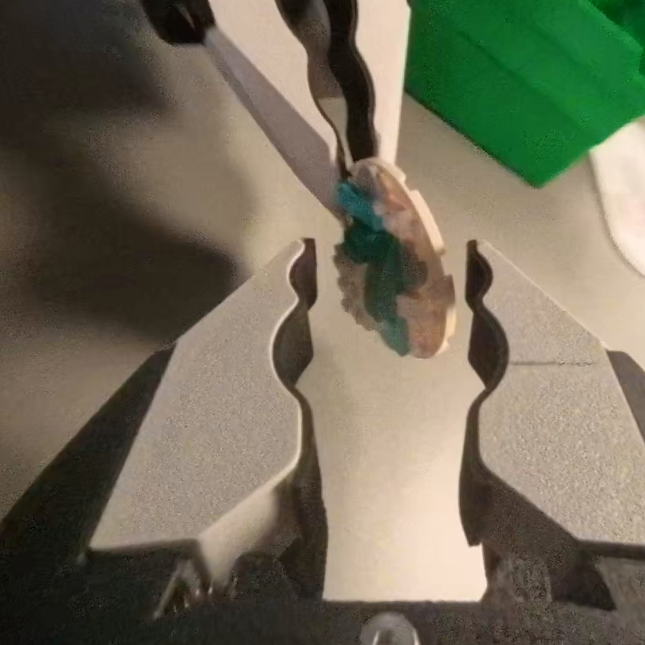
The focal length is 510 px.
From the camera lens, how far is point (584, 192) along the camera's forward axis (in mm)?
350

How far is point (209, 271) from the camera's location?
0.633ft

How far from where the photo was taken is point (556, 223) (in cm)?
31.3

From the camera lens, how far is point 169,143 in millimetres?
213

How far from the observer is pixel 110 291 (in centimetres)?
17.6

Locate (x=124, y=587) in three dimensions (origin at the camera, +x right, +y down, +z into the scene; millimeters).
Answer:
(-22, 30, 65)

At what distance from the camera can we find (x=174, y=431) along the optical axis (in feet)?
0.272

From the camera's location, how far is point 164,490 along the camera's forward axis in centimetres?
7.5

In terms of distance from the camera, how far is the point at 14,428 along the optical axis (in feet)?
0.488

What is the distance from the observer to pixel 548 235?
0.301 m
